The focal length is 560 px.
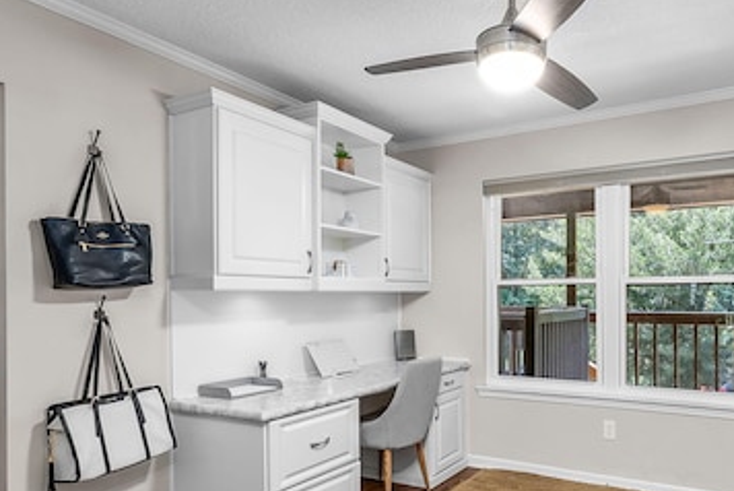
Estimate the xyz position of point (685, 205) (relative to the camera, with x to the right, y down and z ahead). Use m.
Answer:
(2.01, -0.26, 3.23)

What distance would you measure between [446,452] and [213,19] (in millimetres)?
2872

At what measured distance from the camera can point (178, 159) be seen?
9.68ft

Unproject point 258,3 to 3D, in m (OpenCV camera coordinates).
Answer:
(-0.41, -0.98, 2.54)

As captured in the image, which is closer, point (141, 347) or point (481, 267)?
point (141, 347)

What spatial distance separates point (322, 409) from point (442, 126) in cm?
220

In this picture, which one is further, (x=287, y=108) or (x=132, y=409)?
(x=287, y=108)

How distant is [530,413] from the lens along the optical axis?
3.67 meters

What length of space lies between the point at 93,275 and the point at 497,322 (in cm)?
253

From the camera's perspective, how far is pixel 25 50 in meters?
2.55

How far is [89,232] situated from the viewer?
8.39ft

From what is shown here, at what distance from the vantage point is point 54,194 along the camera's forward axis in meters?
2.58

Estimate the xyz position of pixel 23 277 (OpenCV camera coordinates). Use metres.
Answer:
(-1.29, 0.14, 2.47)

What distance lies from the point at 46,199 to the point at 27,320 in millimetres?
488

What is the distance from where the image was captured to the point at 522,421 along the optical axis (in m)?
3.70

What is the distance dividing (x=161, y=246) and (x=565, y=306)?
2512mm

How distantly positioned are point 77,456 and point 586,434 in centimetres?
279

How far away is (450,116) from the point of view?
3.80 meters

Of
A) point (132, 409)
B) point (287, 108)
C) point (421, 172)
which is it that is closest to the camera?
point (132, 409)

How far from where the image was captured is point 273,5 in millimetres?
2543

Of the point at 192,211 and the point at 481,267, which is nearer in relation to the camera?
the point at 192,211

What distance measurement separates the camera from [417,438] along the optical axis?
3.27 meters

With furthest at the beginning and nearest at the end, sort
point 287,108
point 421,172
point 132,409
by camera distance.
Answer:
point 421,172 → point 287,108 → point 132,409
